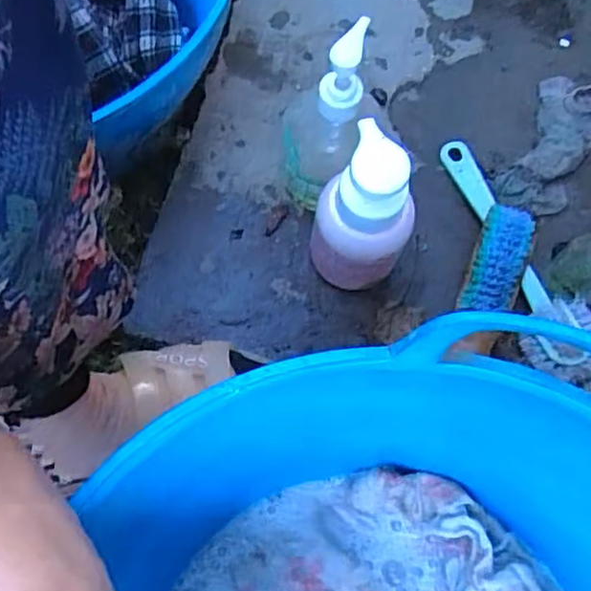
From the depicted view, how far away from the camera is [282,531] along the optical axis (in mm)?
445

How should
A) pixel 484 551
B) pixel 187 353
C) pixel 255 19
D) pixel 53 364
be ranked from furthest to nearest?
1. pixel 255 19
2. pixel 187 353
3. pixel 484 551
4. pixel 53 364

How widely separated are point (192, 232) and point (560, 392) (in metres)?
0.323

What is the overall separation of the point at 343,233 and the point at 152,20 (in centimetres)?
30.7

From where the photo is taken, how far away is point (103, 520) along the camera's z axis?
33.2cm

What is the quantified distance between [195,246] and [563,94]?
353 millimetres

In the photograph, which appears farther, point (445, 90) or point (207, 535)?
point (445, 90)

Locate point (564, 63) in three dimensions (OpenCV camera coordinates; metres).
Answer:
(0.246, -0.214, 0.620)

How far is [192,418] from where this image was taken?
0.328m

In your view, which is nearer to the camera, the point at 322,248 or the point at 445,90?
the point at 322,248

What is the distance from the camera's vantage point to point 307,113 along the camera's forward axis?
482 millimetres

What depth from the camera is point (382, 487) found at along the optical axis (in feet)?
1.444

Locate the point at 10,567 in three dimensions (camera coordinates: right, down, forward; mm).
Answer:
(-102, 97, 242)

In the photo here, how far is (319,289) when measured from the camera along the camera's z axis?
53.7 centimetres

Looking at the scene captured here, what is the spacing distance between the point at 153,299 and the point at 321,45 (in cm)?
28.2

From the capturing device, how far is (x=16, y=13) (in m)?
0.206

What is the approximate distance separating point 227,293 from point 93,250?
0.204 m

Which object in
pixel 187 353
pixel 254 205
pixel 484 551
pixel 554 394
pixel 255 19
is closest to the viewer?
pixel 554 394

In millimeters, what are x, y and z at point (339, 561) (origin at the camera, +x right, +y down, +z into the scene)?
(28, 170, 440)

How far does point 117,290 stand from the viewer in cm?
37.8

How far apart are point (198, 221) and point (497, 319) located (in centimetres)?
32.5

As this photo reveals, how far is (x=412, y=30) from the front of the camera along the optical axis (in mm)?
629

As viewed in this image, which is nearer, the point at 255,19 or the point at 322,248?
the point at 322,248
